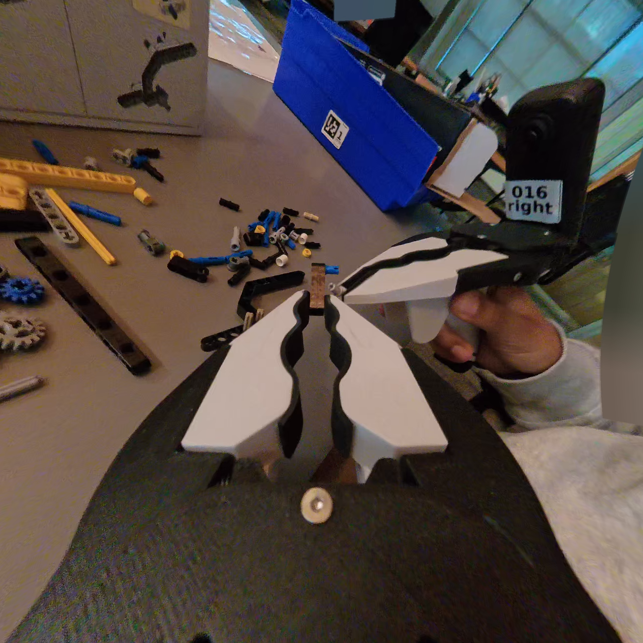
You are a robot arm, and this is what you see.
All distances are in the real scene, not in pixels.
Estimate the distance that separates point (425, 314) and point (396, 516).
144 mm

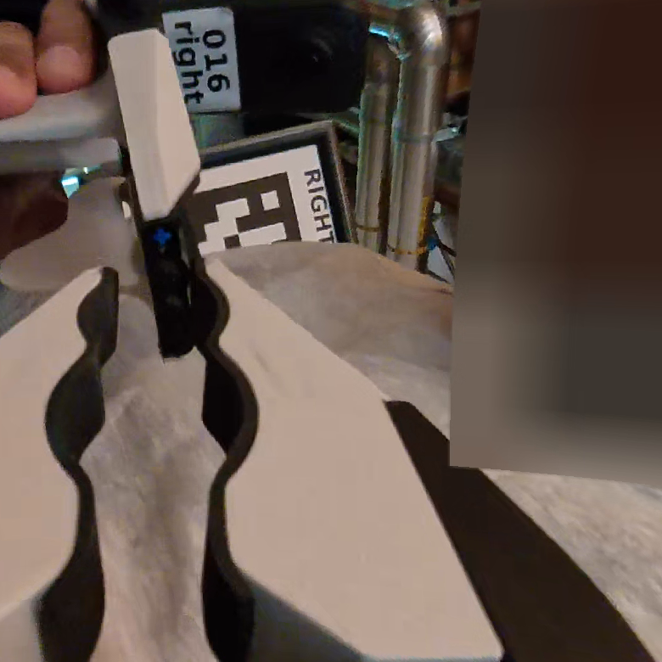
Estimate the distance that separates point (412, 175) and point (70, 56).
2879 mm

